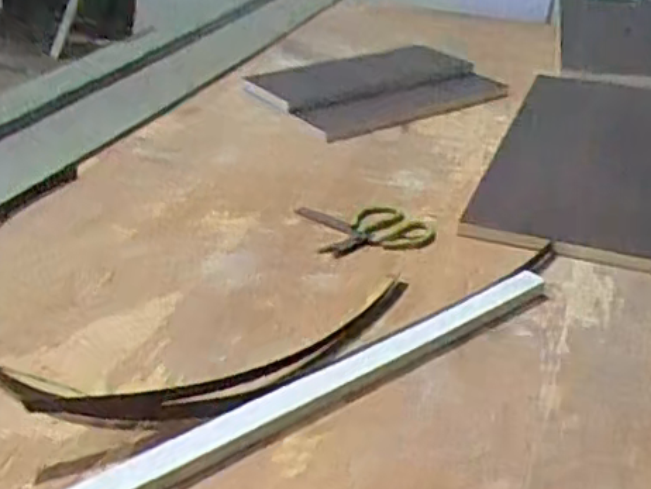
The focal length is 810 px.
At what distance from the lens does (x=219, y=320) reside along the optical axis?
912mm

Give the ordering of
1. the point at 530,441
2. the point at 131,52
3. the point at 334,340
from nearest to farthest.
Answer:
the point at 530,441
the point at 334,340
the point at 131,52

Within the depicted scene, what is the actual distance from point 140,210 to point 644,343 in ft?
2.180

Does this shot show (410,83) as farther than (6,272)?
Yes

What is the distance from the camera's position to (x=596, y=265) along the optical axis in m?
1.033

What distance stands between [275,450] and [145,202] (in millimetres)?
525

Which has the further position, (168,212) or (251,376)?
(168,212)

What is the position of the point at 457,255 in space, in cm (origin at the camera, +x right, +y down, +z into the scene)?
(17.4, 1.5, 107.6)

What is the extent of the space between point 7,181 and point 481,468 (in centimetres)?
90.8

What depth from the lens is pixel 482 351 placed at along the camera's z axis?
34.23 inches

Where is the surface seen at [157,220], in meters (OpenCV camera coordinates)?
(-0.228, -0.033, 1.096)

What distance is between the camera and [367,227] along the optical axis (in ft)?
3.646

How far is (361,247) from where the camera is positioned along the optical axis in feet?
3.488

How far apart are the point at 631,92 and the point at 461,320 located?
0.921 metres

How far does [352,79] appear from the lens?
152.0 centimetres

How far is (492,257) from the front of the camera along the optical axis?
3.535ft

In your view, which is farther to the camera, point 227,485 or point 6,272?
point 6,272

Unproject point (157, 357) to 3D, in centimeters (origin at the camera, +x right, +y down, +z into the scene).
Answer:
(-17.6, 11.8, 84.2)

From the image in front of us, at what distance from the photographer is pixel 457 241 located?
1090mm

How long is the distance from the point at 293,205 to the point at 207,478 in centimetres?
54.7

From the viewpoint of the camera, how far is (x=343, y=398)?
80.2cm

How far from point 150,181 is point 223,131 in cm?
17.9

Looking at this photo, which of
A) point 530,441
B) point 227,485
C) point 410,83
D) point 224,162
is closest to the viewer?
point 227,485
